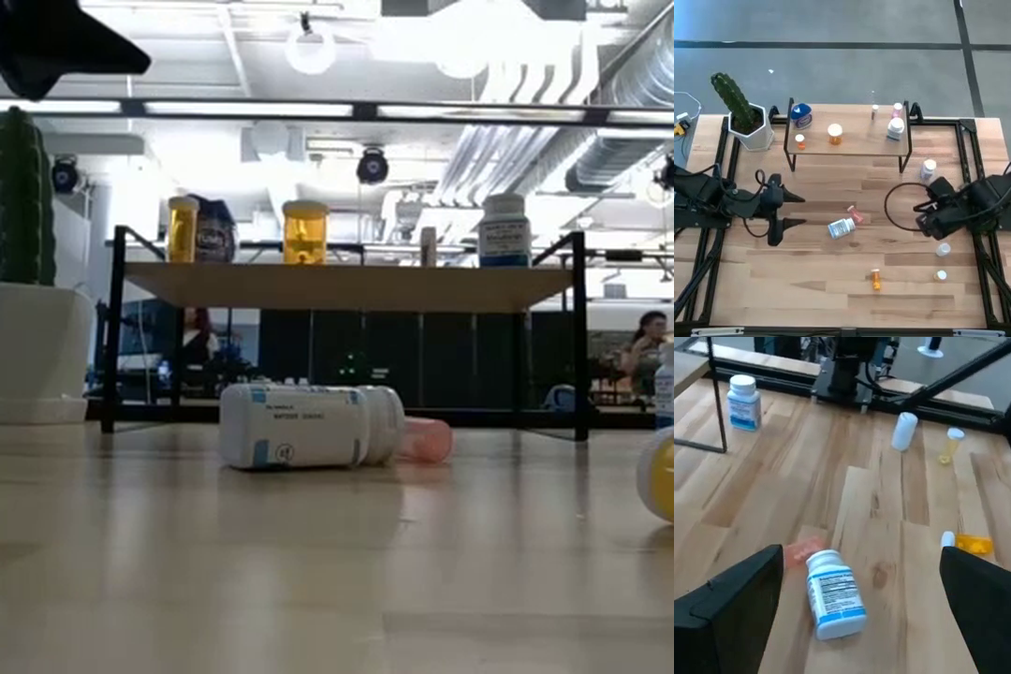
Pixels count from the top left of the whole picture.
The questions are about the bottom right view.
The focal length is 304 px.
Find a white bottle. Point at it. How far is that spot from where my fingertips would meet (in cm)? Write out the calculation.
Where the fingertips would meet: at (868, 561), depth ≈ 11.0 cm
White bottle: at (834, 594), depth ≈ 29.9 cm
Ahead = object depth - fingertip depth = 29.9 - 11.0 = 18.9 cm
Right of the fingertips ≈ -1.6 cm
Down from the fingertips ≈ 6.7 cm
Total distance = √(ahead² + right² + down²) = √(18.9² + (-1.6)² + 6.7²) = 20.1 cm
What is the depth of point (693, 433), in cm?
51.1
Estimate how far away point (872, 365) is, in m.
0.621
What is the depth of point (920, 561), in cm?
38.7
